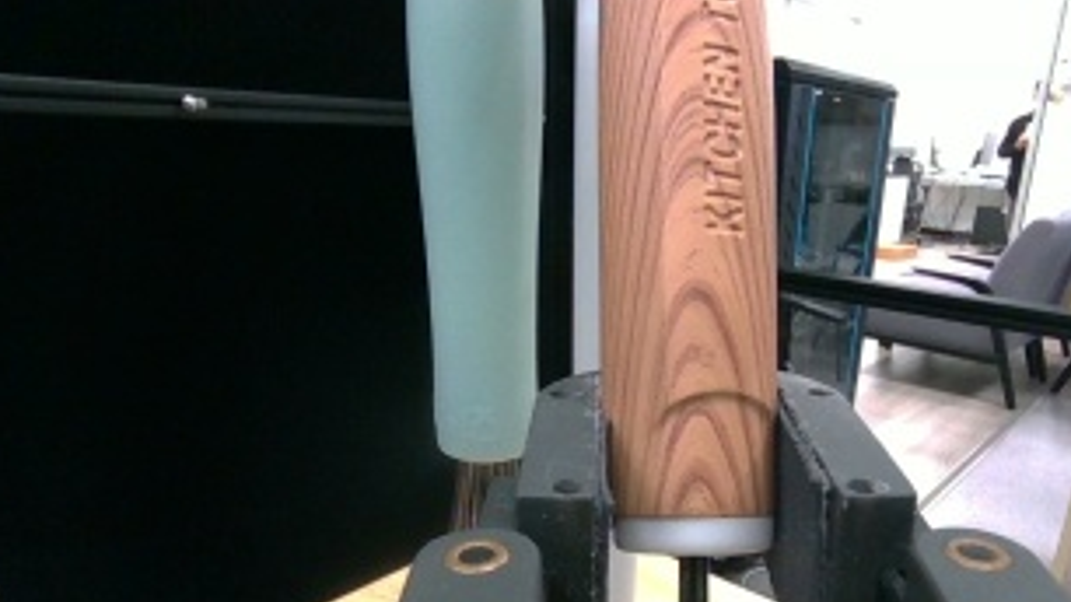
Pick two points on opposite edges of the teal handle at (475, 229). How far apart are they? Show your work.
True size ≈ 2.2 cm
Edges: (425, 229), (537, 229)
Size in the image = 537 − 425 = 112 px
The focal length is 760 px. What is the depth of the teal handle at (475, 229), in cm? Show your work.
Distance = focal length × true size ÷ size in the image = 760 × 2.2 ÷ 112 = 14.9 cm
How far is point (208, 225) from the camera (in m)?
1.074
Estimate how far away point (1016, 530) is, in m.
2.053
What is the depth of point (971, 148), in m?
4.398
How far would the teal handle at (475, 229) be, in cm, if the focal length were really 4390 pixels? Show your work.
Distance = focal length × true size ÷ size in the image = 4390 × 2.2 ÷ 112 = 86.2 cm
